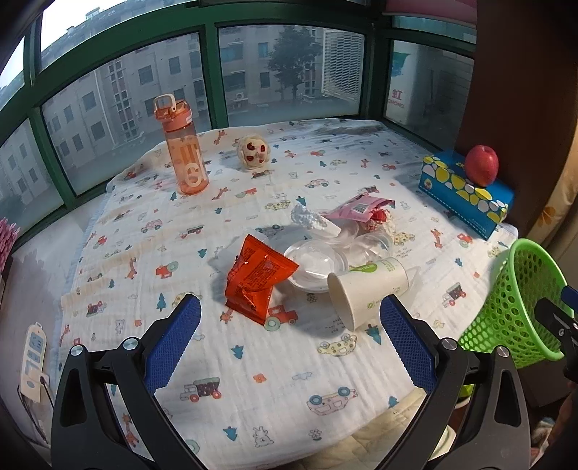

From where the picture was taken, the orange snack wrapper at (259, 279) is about twenty-seven centimetres away.
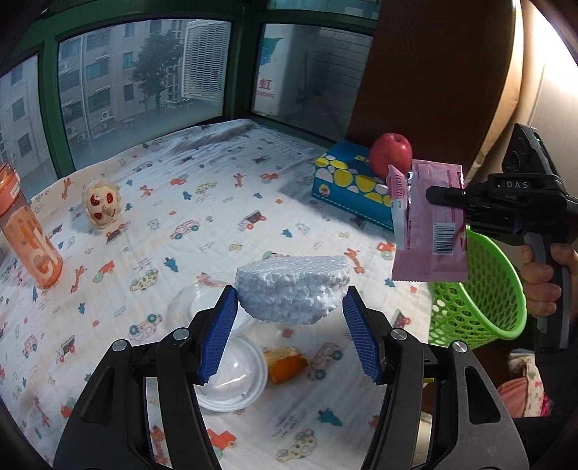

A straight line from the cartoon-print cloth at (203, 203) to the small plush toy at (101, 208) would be nineteen centimetres long.
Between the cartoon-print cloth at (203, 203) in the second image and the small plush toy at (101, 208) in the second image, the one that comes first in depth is the small plush toy.
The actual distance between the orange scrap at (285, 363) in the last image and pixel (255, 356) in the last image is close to four centimetres.
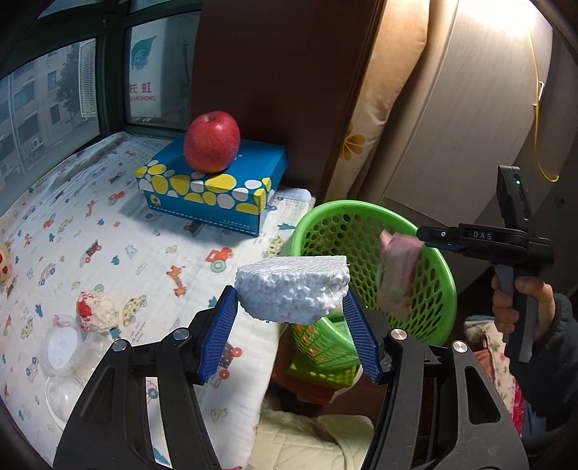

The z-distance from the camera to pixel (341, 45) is twenty-four centimetres.
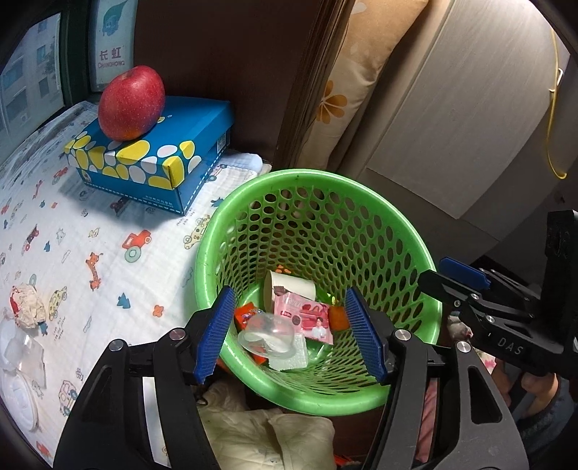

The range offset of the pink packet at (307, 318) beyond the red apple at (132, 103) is twenty-one centimetres.
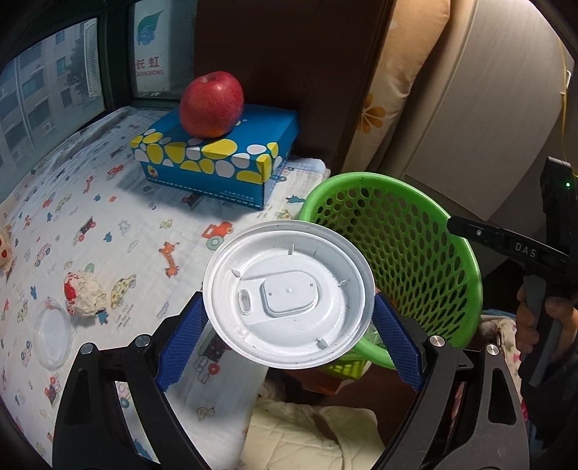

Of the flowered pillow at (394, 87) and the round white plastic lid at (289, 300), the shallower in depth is the round white plastic lid.
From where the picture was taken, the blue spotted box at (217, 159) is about twenty-four centimetres away.
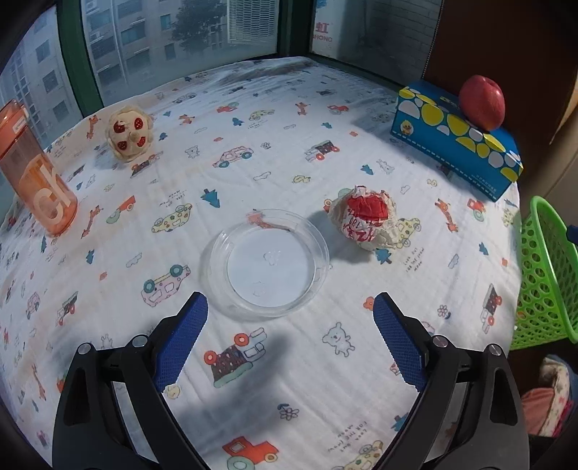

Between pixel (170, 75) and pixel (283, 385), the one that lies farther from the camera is pixel (170, 75).
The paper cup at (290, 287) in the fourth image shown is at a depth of thirty-seven centimetres.
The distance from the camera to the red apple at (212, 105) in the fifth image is twenty-one centimetres.
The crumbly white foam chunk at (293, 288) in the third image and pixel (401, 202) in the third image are sixty-six centimetres apart.
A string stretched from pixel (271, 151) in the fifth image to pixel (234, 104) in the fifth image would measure eight centimetres.
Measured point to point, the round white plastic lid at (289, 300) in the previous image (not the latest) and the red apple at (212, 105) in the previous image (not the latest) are twenty-two centimetres apart.
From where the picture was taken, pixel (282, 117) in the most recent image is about thirty-two centimetres away.
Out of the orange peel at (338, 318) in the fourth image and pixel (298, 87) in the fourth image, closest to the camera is pixel (298, 87) in the fourth image.
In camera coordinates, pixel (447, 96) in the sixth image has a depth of twenty-seven centimetres.
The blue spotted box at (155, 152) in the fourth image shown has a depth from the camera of nineteen centimetres.
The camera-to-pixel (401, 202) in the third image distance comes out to sixty-four centimetres.
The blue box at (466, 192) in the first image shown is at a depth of thirty-four centimetres.
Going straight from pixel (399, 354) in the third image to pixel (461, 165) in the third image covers sixty-seven centimetres.
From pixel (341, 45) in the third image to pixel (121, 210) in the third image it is forty-eight centimetres.
